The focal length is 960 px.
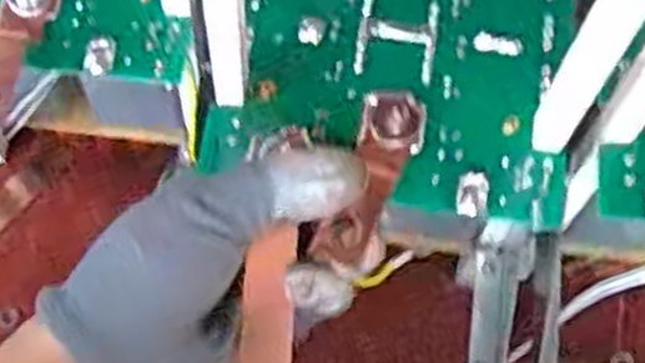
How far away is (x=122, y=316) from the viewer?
31.5cm

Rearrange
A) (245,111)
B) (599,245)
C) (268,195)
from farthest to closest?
(599,245)
(245,111)
(268,195)

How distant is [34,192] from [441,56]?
26.3 centimetres

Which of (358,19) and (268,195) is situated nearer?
(268,195)

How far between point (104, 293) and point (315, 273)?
0.071 meters

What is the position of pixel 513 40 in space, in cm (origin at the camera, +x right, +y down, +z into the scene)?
(7.2, -5.3, 36.7)

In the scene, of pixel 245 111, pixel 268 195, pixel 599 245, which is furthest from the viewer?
pixel 599 245

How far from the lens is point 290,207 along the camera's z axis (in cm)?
31.6

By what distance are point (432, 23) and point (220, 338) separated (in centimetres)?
14.6

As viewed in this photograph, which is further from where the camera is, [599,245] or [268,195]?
[599,245]

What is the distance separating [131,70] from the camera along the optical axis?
1.180 feet

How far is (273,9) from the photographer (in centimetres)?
37.2

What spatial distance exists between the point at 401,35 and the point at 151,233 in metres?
0.125

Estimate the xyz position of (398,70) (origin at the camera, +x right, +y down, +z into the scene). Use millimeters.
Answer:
(28, -42, 363)

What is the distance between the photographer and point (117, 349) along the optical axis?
0.315 metres

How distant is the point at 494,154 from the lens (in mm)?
350

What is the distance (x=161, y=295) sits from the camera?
316 millimetres

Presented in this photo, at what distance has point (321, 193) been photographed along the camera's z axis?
1.034ft

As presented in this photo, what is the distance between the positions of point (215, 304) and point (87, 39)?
0.119 metres

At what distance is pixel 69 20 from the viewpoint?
36.7cm

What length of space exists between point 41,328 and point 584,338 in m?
0.282

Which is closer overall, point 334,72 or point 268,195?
point 268,195

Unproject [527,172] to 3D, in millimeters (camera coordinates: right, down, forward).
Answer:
(73, -3, 346)
